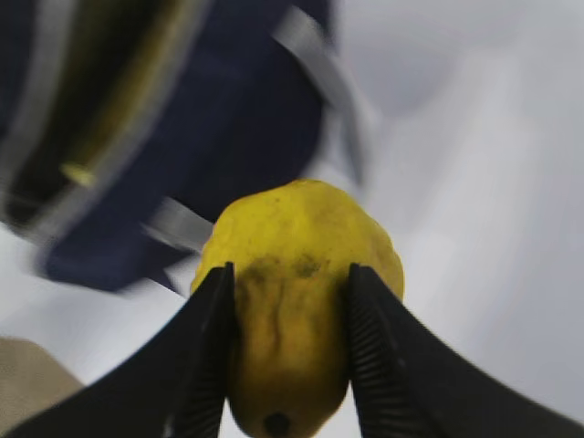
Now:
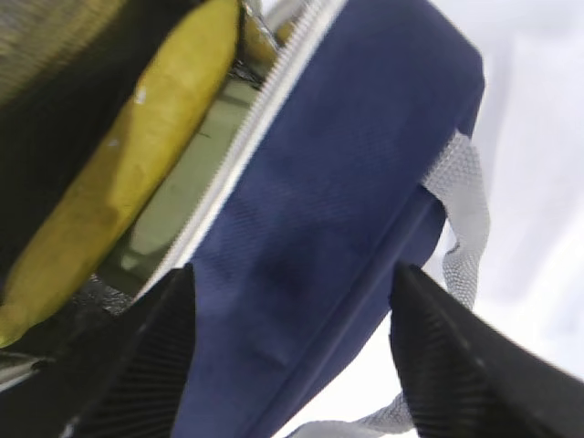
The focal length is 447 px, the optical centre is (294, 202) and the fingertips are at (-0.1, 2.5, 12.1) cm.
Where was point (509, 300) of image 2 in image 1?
[440, 233]
